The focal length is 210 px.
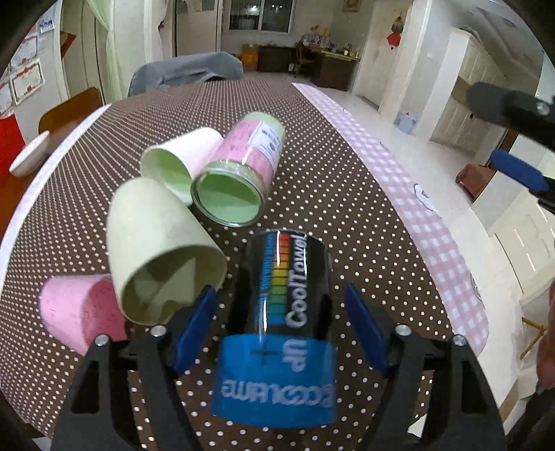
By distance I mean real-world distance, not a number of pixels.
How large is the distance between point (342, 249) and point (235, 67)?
34.25 inches

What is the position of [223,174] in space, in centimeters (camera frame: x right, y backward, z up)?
(-4.1, -14.9, 4.3)

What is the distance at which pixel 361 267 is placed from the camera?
183mm

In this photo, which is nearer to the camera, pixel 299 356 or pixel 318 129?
pixel 299 356

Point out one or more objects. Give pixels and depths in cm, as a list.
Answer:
- black cup [286,281]: 9.5 cm

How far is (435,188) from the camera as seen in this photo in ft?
5.69

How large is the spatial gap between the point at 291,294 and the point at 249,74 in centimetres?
436.6

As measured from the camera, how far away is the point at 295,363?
69mm

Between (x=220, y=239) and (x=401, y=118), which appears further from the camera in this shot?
(x=401, y=118)

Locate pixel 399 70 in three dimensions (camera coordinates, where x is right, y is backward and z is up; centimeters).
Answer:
(174.5, -205.9, 235.8)

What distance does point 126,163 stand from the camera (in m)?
0.24

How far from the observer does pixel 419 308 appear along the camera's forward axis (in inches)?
6.33

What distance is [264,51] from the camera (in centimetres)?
303.3

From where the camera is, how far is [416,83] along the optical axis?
2.03m

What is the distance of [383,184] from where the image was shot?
0.27 meters

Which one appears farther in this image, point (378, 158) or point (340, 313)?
point (378, 158)

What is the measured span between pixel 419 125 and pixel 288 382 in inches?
144.52

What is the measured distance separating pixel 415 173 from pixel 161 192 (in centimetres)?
232.7
